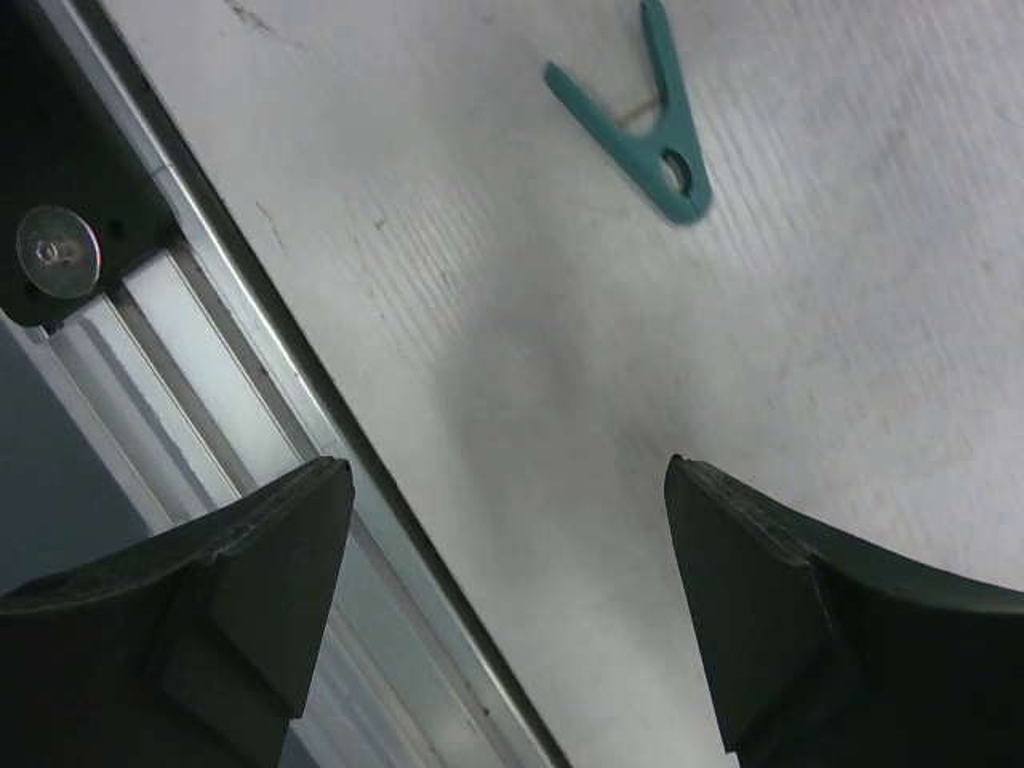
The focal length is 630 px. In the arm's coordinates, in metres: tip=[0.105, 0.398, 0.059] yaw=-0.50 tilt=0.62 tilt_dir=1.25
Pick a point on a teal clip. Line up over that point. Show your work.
Teal clip: pixel (669, 144)
Spot straight below the gripper: (521, 395)
Error right in the picture ≈ 0.040 m
Error up in the picture ≈ 0.074 m
Picture right, in the arm's axes = (cos(yaw), sin(yaw)) = (cos(-0.50), sin(-0.50)) = (0.878, -0.479)
Picture up, in the arm's axes = (-sin(yaw), cos(yaw)) = (0.479, 0.878)
Move = error right × picture right + error up × picture up = 0.040 × (0.878, -0.479) + 0.074 × (0.479, 0.878) = (0.071, 0.046) m
New position = tip + move = (0.105, 0.398) + (0.071, 0.046) = (0.176, 0.444) m
Length of the move = √(0.071² + 0.046²) = 0.085 m
Lined up to begin with (within 0.02 m)? 0.085 ≥ 0.02, so no
